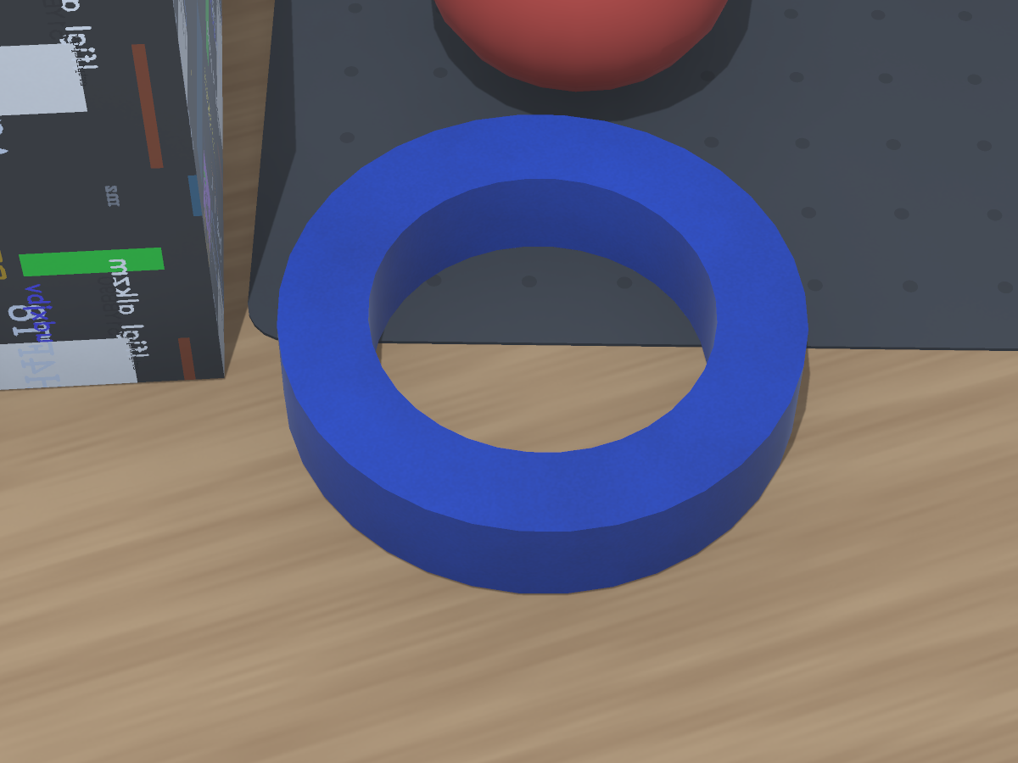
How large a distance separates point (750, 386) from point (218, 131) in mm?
146

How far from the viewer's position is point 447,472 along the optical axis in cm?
50.5

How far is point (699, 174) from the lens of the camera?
0.555 meters

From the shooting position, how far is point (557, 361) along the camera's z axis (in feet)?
1.816

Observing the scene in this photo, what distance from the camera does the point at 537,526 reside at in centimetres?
49.7

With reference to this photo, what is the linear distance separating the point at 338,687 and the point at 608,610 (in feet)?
0.194

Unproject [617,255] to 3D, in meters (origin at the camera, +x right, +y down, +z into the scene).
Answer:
(0.025, -0.029, 0.568)

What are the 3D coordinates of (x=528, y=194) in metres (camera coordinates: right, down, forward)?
(0.005, -0.043, 0.558)

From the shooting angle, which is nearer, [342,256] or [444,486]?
[444,486]

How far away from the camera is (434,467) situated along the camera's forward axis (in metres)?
0.505

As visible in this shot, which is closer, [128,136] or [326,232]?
[128,136]

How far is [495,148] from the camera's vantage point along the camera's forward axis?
55.9cm

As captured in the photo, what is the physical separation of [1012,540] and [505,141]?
146 mm

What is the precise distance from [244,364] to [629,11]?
119 mm

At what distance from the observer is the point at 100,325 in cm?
53.0

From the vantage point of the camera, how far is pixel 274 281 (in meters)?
0.565

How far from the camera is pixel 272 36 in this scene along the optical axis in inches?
24.11

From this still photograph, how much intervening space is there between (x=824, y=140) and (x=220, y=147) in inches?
5.76

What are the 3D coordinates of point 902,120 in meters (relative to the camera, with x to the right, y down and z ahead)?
(0.096, -0.064, 0.598)

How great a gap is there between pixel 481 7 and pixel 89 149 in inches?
4.59
